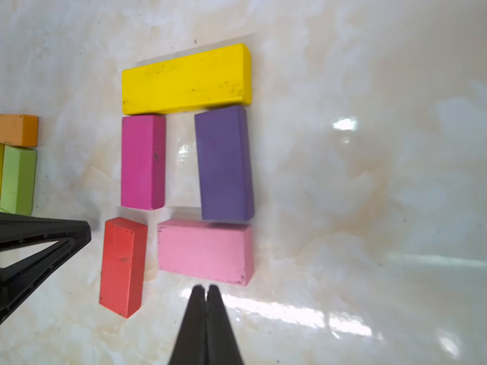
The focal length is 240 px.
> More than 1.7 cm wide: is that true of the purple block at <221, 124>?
Yes.
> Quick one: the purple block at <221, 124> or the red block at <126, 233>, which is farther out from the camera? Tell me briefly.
The red block is further away.
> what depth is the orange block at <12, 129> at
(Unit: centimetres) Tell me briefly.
24 cm, roughly.
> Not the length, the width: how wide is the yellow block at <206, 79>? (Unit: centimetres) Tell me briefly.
Close to 3 cm.
